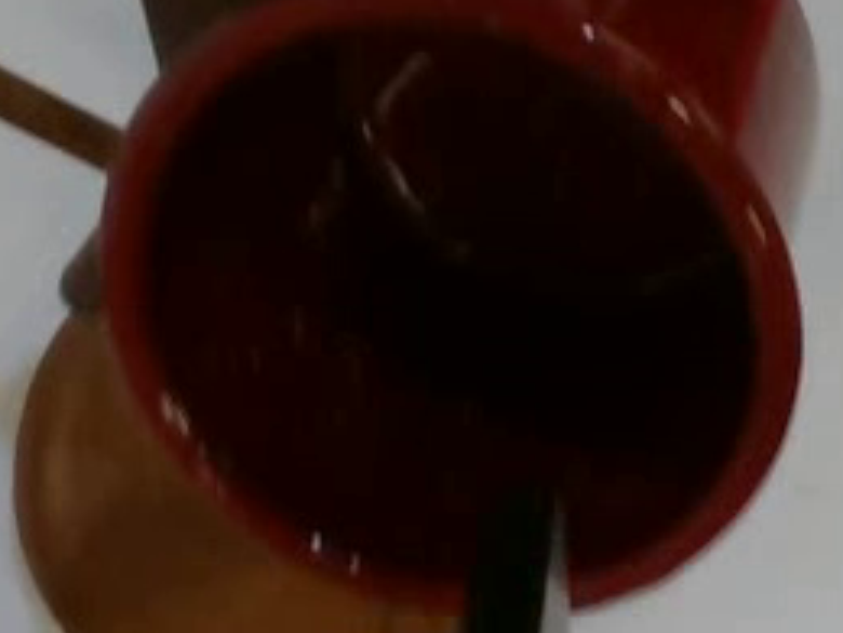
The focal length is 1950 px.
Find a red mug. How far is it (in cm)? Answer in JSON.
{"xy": [442, 232], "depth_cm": 35.3}
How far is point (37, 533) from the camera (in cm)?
48.8
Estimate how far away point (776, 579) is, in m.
0.507
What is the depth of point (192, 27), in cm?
31.1
